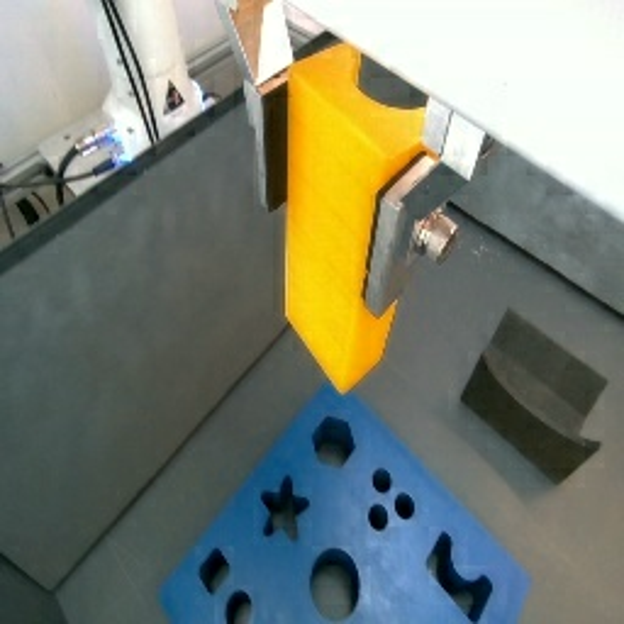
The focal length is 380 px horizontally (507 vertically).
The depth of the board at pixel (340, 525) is thirty-five centimetres.
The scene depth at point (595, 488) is forty-one centimetres.
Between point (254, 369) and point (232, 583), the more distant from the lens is point (254, 369).
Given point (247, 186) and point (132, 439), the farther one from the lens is point (247, 186).
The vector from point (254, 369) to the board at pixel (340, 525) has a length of nineteen centimetres.
